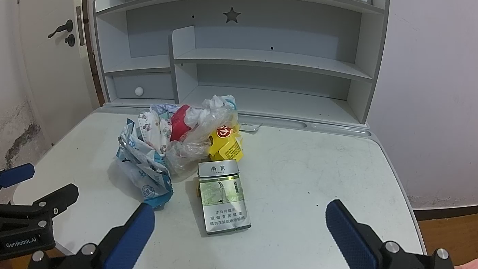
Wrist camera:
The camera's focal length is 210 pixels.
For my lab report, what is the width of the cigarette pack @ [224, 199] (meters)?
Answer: 0.056 m.
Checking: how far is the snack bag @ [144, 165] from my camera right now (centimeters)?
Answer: 26.3 cm.
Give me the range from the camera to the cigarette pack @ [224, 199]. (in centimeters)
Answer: 26.7 cm.
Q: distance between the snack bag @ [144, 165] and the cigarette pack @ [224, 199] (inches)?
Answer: 4.6 in.
